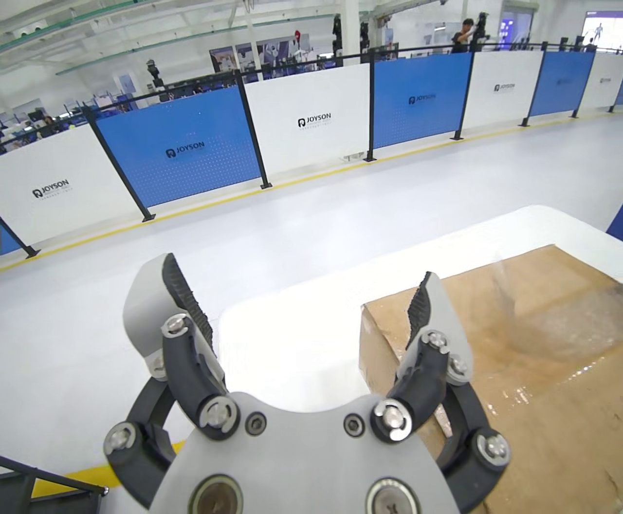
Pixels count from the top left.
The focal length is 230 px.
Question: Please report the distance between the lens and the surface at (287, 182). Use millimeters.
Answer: 2894

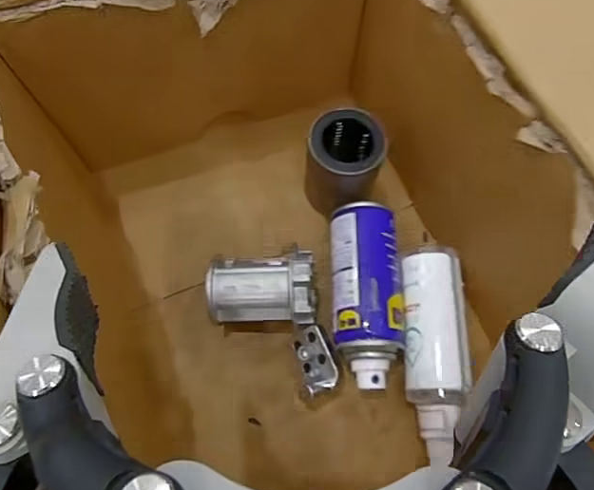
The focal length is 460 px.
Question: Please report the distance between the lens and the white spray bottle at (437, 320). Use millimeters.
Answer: 273

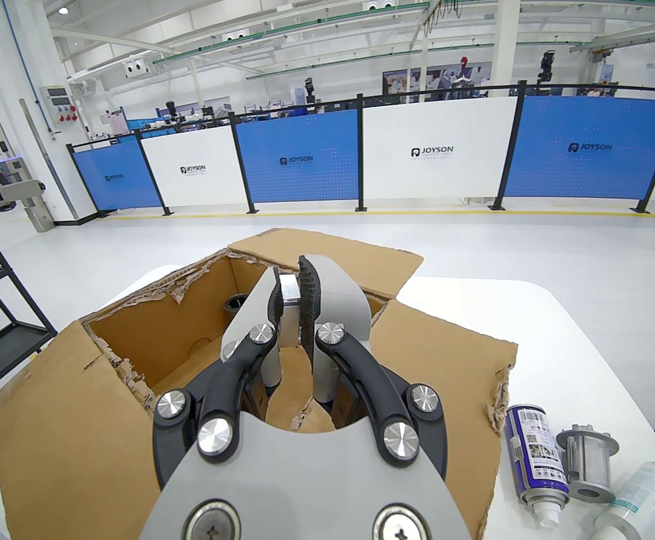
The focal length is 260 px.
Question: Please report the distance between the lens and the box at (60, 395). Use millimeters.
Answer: 220

